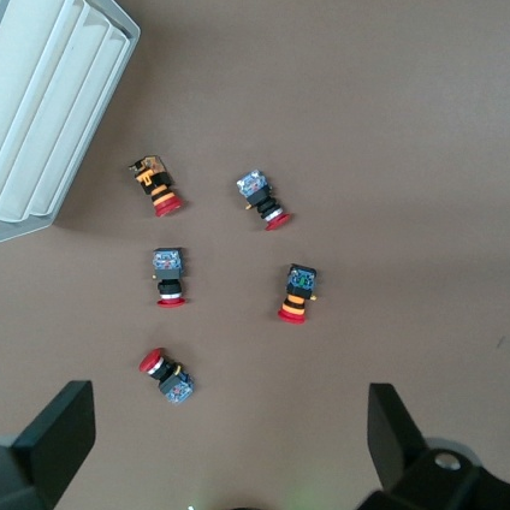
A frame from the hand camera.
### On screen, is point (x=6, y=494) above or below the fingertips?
Below.

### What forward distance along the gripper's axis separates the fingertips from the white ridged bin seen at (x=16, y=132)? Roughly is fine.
Around 269mm.

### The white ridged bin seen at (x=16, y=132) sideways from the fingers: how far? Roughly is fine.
Left 212mm.

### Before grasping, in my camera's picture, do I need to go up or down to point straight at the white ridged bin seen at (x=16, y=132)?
Up.

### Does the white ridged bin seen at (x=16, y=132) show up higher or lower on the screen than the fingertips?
Higher.

